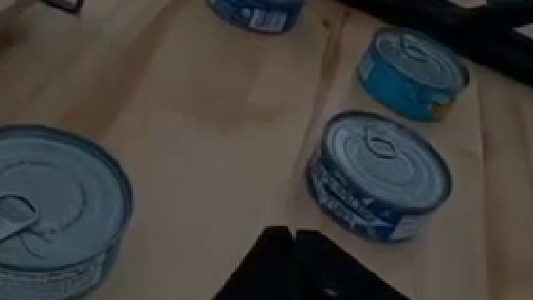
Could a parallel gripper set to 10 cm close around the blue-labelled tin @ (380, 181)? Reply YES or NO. YES
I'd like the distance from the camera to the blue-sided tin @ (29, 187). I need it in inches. 10.8 in
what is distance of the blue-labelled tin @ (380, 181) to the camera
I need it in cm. 35.7 cm
